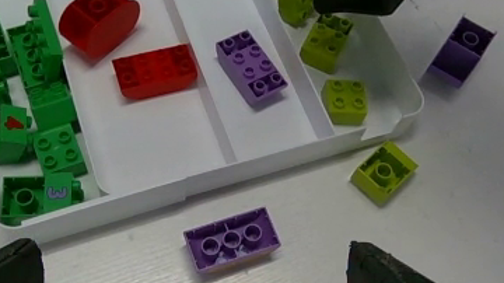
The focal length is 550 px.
[request] If you're looking at the green lego seen at <388, 166> in the image and want to look at the purple brick seen at <233, 241> next, which way do you shift your gaze, right or left?
[reply] left
[request] Which direction should a lid resting on the purple brick seen at <233, 241> be shifted in the image to cover the green lego seen at <388, 166> instead, left or right?
[reply] right
[request] If you scatter-plot the objects' pixel coordinates on matplotlib's default y-up axes without inverting them, which of the purple brick seen at <233, 241> or the green lego seen at <388, 166> is plotted lower?
[reply] the green lego
